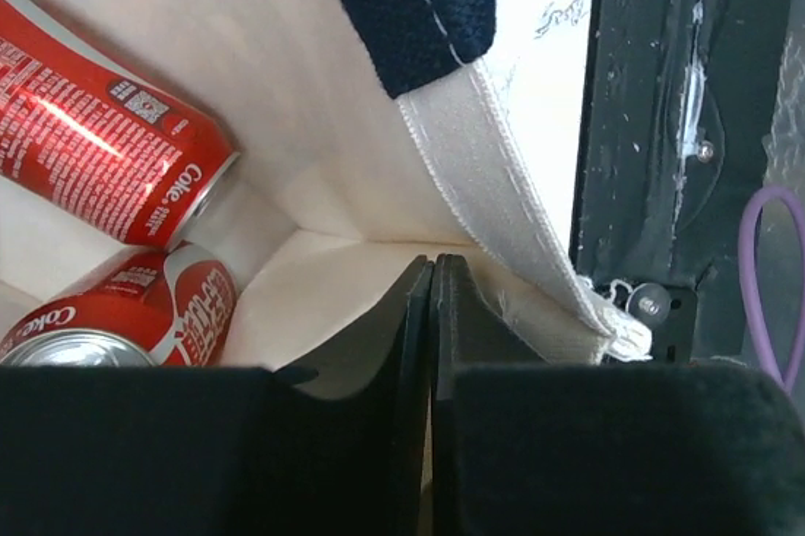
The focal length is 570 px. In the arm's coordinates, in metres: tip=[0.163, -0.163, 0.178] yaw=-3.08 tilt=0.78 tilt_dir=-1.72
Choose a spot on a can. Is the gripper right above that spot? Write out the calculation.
Can: pixel (89, 138)
Where the gripper would land: (386, 196)
Offset right in the picture ≈ -0.116 m
Offset up in the picture ≈ 0.033 m
Picture right, in the arm's axes = (cos(yaw), sin(yaw)) = (cos(-3.08), sin(-3.08)) = (-0.998, -0.062)
Picture up, in the arm's axes = (-sin(yaw), cos(yaw)) = (0.062, -0.998)
Move = offset right × picture right + offset up × picture up = -0.116 × (-0.998, -0.062) + 0.033 × (0.062, -0.998) = (0.118, -0.026) m
Goal = tip + move = (0.163, -0.163) + (0.118, -0.026) = (0.281, -0.189) m
Distance to move = √(0.118² + (-0.026)²) = 0.121 m
Lined up (within 0.02 m)? 0.121 ≥ 0.02, so no
